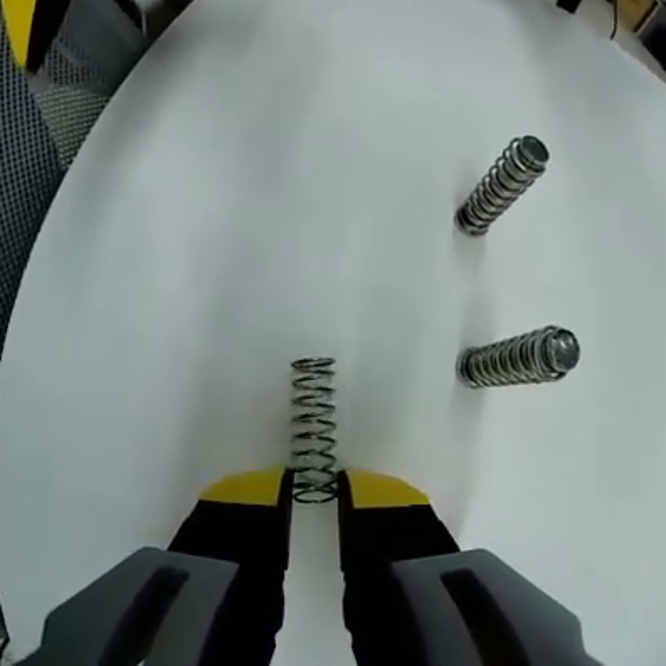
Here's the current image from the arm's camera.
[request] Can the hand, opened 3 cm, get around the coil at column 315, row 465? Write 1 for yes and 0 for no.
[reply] 1
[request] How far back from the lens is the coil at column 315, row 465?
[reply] Approx. 12.4 cm
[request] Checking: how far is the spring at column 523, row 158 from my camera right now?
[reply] Approx. 9.4 cm
